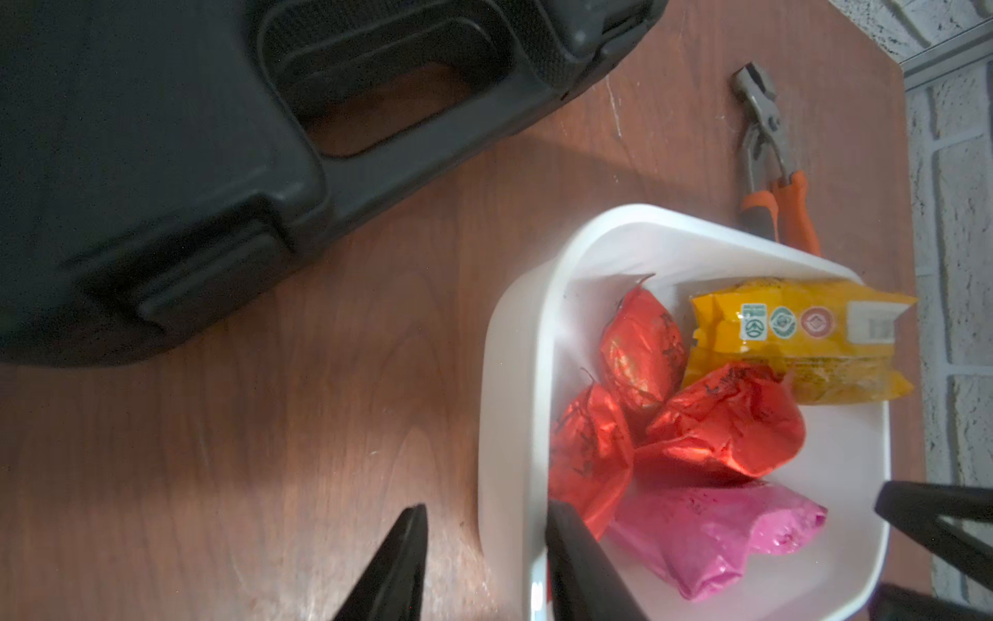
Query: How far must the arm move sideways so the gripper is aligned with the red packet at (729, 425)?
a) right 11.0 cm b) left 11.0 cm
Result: a
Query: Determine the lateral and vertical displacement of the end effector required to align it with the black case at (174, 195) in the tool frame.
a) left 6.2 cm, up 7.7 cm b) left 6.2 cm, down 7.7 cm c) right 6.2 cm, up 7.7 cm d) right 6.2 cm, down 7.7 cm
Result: a
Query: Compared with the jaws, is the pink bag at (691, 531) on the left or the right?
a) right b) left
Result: a
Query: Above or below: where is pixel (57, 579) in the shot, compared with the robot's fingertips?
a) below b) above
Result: a
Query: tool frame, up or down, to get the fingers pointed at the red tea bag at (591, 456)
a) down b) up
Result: a
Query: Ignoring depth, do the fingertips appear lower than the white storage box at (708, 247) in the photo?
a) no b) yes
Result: b
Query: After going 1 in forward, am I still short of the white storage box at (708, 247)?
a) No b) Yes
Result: b
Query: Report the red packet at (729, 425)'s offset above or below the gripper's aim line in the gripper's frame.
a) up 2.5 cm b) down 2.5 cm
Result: b
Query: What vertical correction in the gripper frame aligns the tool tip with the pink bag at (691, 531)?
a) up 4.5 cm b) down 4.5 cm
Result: b
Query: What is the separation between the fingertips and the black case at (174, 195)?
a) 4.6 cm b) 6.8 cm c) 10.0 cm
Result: c
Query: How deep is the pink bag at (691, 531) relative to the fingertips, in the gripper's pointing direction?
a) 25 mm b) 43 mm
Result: a
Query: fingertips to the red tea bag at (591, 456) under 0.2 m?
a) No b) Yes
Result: b
